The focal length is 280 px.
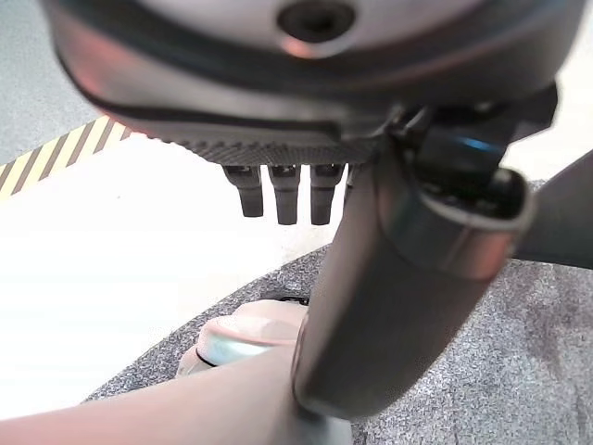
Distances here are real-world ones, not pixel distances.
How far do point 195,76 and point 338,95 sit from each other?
5.5 centimetres

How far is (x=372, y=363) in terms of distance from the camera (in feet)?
0.30

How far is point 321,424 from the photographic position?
0.12 m

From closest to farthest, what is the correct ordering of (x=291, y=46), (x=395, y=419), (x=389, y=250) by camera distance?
(x=389, y=250)
(x=291, y=46)
(x=395, y=419)

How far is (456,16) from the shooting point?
4.6 cm

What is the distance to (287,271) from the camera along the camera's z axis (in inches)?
20.28

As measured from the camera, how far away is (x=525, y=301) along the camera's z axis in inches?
20.25

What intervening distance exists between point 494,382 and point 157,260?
2.094 ft

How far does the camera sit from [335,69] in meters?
0.09

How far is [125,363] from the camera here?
0.47 metres

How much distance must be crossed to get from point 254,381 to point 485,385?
1.731ft

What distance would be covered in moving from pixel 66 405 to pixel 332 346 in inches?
23.97

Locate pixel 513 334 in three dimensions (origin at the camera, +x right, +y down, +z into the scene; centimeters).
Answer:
(36.3, 17.9, 50.1)

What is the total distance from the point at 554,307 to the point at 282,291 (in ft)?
1.64

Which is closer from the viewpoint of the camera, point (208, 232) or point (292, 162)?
point (292, 162)

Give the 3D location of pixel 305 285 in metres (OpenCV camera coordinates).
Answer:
(-0.011, 0.093, 0.510)

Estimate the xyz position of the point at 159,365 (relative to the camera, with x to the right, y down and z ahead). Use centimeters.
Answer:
(-25.7, 22.3, 47.4)

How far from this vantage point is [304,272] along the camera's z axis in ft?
1.69

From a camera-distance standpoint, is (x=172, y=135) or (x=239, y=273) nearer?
(x=172, y=135)

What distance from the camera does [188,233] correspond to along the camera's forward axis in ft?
1.74

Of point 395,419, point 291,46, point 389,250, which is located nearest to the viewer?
point 389,250

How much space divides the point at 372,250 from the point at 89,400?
24.31 inches

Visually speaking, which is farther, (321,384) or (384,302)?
(321,384)
